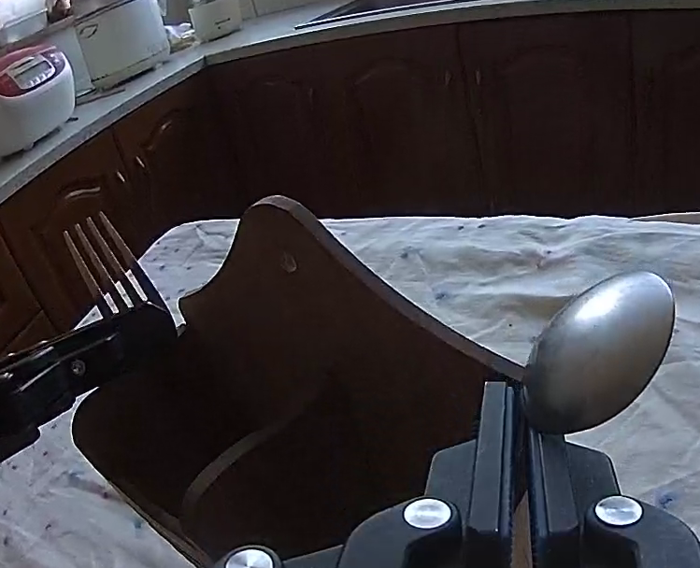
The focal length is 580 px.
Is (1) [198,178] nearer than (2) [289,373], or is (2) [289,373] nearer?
(2) [289,373]

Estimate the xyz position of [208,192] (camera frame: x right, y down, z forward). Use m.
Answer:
(-0.388, -0.235, 1.513)

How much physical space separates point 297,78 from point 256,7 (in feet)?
2.46

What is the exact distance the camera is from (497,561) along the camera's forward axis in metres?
0.07

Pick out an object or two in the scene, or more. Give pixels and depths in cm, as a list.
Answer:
- metal spoon [603,353]: 9.7 cm

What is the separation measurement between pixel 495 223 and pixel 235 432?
305mm

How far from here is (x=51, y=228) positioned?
110.9cm

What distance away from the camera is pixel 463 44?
1.10 meters

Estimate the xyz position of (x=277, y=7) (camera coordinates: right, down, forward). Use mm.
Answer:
(-299, -933, 1831)

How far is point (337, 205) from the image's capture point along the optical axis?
4.932 ft

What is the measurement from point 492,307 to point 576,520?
296 millimetres

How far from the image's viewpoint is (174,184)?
139.8 cm

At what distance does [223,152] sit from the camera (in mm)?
1543

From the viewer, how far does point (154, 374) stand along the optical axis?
19.4 centimetres

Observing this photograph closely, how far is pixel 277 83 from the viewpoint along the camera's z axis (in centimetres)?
137.1

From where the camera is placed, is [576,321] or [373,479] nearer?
[576,321]

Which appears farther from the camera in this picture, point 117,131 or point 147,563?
point 117,131

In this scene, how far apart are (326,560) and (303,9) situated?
1.83 m
